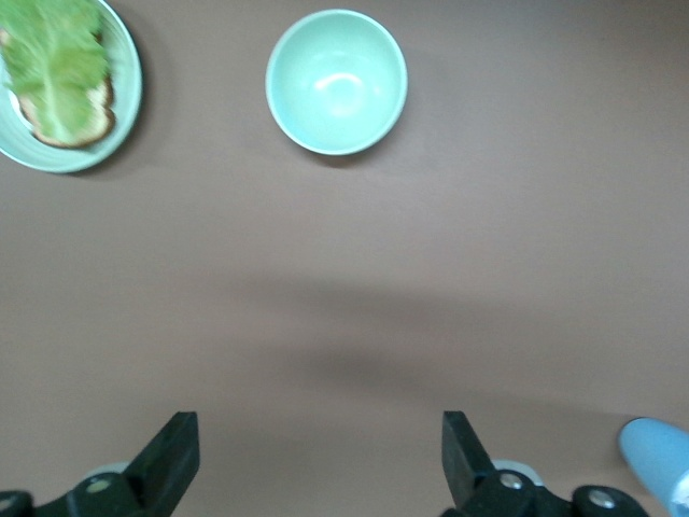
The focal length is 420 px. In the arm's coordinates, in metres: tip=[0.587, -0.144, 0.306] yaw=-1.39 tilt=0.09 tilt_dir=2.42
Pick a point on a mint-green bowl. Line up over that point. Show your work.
Mint-green bowl: at (336, 75)
Where the gripper would land: (358, 278)
Error right in the picture ~ -0.018 m
Error up in the picture ~ 0.217 m
Picture right, in the arm's axes = (cos(yaw), sin(yaw)) = (cos(-1.39), sin(-1.39)) = (0.180, -0.984)
Picture up, in the arm's axes = (-sin(yaw), cos(yaw)) = (0.984, 0.180)
Move = error right * picture right + error up * picture up = -0.018 * (0.180, -0.984) + 0.217 * (0.984, 0.180) = (0.210, 0.057) m
Target = tip + move = (0.587, -0.144) + (0.210, 0.057) = (0.797, -0.087) m
Length of the move = sqrt(0.210**2 + 0.057**2) = 0.218 m
Lined up to begin with (within 0.02 m)? 0.218 >= 0.02, so no
